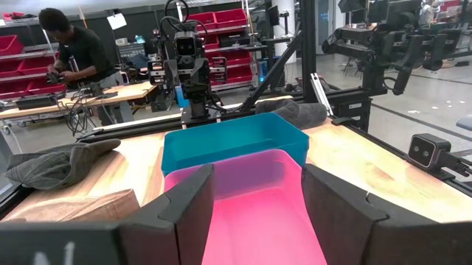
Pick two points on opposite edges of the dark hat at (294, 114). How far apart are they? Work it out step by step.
Physical size ≈ 22.7 cm
Edge pixels: (255, 109), (326, 118)
Size in pixels = √((326 − 255)² + (118 − 109)²) = 72 px
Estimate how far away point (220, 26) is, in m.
4.679
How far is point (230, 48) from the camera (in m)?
4.618
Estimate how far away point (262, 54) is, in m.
4.666
